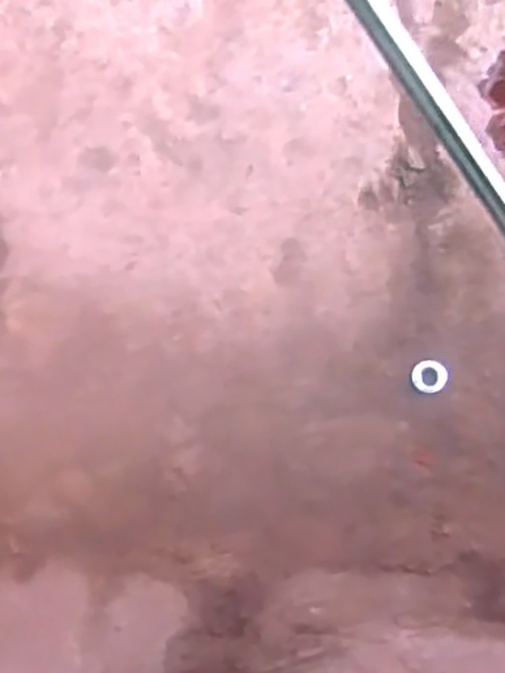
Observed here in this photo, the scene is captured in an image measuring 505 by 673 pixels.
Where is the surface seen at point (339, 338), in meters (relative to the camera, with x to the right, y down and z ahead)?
(0.075, 0.002, 0.689)

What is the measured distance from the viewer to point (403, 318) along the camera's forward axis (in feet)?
2.287

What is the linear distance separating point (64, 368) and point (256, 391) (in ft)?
0.544

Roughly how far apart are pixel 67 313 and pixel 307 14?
1.227 ft

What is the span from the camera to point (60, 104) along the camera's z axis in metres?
0.772

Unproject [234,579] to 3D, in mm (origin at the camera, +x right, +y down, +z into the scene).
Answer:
(-15, 192, 622)

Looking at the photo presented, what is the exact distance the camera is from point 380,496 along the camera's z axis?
64.7cm

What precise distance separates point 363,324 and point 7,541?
34.2 centimetres

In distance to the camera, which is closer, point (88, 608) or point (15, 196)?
point (88, 608)

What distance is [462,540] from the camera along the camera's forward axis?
0.635 metres

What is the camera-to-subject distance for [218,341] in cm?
69.4

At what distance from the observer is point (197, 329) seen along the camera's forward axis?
0.699 meters

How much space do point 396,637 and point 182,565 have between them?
17.5cm

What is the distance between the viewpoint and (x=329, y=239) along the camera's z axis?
71.8 centimetres

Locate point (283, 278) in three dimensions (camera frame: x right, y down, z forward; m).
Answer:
(0.028, -0.050, 0.709)

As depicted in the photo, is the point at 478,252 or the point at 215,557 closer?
the point at 215,557

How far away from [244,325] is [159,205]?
0.440 feet

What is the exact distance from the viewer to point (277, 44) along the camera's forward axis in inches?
31.18

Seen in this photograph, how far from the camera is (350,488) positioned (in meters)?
0.649

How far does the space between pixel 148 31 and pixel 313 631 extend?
56.4 cm

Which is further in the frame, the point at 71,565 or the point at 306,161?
the point at 306,161
